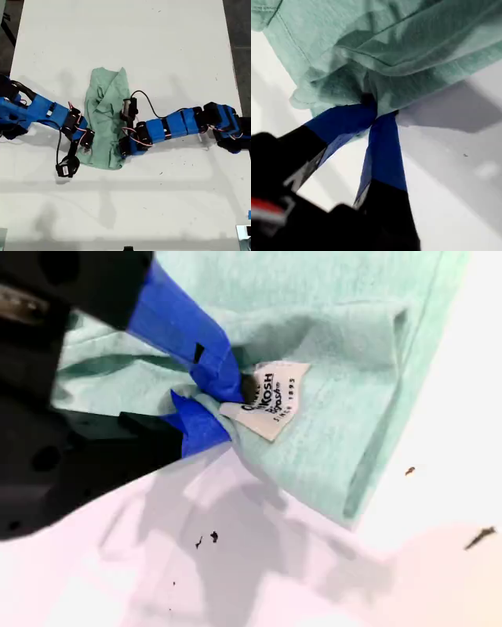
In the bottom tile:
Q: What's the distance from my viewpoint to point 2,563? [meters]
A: About 0.144m.
